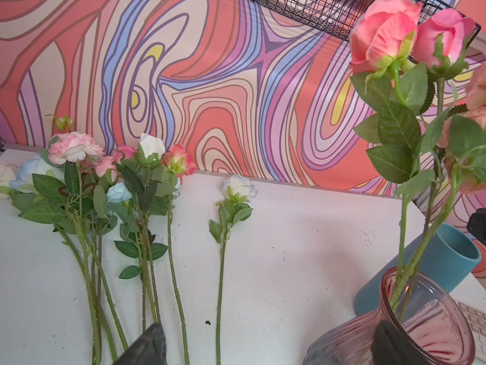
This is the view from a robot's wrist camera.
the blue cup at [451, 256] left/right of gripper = right
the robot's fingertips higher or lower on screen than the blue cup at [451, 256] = lower
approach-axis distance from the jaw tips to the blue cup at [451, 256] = 21.9 centimetres
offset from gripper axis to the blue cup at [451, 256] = right 25.9 centimetres, down 14.7 centimetres
